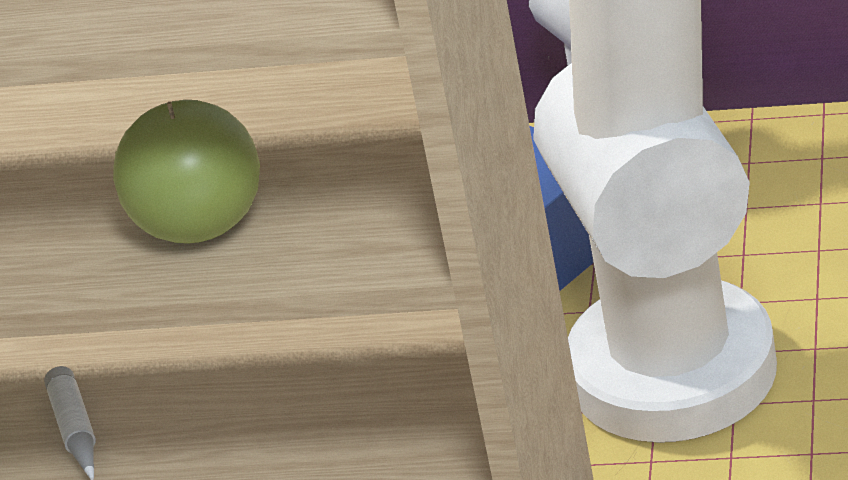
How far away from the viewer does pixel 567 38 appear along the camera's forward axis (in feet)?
8.15

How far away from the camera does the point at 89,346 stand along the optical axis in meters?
2.21

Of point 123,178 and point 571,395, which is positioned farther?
point 571,395

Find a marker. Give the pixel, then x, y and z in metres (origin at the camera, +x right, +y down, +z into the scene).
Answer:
(71,416), at (-0.210, 0.105, 2.129)

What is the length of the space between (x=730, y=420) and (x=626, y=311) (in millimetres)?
102

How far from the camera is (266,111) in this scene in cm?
207.9

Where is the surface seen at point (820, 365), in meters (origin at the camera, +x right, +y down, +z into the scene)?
(0.262, 0.083, 2.366)

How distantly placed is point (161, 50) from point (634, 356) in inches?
22.90

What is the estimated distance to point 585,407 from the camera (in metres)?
2.35

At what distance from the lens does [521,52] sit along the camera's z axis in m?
2.65

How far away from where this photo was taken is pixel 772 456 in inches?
90.73

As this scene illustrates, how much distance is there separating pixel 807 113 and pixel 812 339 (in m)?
0.25

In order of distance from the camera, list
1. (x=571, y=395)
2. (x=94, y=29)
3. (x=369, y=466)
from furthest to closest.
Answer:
(x=571, y=395) > (x=369, y=466) > (x=94, y=29)

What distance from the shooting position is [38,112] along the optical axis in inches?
83.34

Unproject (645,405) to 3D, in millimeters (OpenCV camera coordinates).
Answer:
(143, 107, 2313)

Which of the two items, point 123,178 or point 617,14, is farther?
point 617,14

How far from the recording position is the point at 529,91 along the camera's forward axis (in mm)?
2674

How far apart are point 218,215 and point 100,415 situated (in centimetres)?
24.6
